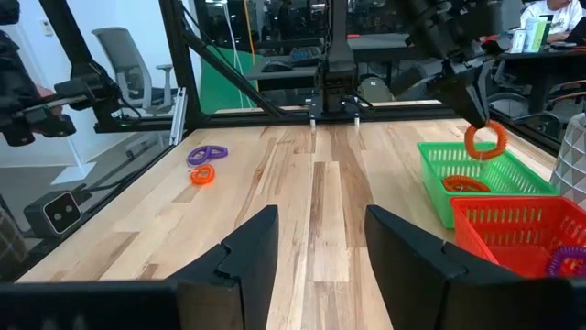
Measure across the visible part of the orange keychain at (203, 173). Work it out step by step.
Actual size ≈ 4.1 cm
Edge pixels: (190, 177), (214, 171)
Size in pixels = √((214 − 190)² + (177 − 171)²) = 25 px
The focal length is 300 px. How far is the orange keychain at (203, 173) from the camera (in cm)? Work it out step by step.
Depth = focal length × actual size ÷ size in pixels = 300 × 4.1 ÷ 25 = 49.2 cm
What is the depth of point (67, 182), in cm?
213.7
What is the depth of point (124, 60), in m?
2.569
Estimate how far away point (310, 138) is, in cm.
65.4
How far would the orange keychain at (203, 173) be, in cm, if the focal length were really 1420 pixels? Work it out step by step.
Depth = focal length × actual size ÷ size in pixels = 1420 × 4.1 ÷ 25 = 232.9 cm
